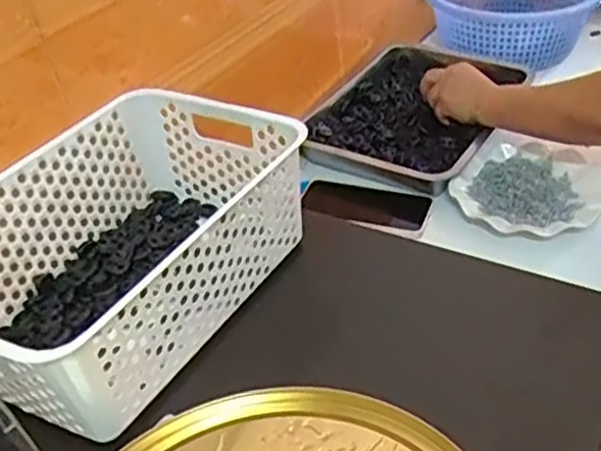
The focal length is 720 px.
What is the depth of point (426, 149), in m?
0.961
